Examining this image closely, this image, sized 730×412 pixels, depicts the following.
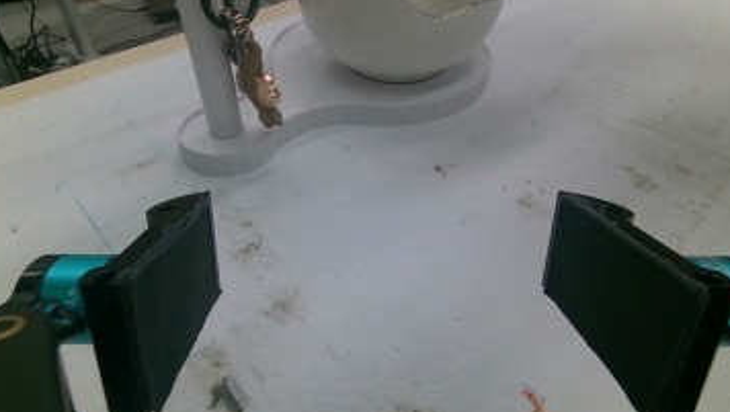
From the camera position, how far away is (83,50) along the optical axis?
1532mm

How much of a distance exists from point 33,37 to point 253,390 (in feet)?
6.755

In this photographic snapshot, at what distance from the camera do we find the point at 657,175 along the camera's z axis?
270mm

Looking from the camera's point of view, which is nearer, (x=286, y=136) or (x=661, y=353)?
(x=661, y=353)

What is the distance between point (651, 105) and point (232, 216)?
11.81 inches

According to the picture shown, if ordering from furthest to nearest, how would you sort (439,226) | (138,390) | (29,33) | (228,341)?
(29,33)
(439,226)
(228,341)
(138,390)

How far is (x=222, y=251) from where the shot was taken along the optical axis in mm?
216

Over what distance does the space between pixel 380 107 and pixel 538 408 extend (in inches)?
7.71

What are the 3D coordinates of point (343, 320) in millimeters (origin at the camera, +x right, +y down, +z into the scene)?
(-10, 50, 191)

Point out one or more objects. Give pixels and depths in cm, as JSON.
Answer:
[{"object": "bowl", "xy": [400, 23], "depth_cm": 25.7}, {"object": "white post", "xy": [212, 68], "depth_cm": 23.6}, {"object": "copper-coloured charm", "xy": [257, 80], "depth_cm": 23.9}, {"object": "flat white stand", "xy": [318, 111], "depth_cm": 28.9}]

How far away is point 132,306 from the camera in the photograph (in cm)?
6.6

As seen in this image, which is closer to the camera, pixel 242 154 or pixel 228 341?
pixel 228 341

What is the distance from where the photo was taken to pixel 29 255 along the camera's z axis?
209 millimetres

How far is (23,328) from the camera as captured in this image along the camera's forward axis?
0.060 meters

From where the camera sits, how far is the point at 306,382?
17.1 centimetres

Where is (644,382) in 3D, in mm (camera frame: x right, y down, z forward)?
(48, 30, 77)

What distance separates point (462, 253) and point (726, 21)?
429 mm

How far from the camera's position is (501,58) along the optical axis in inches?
14.77
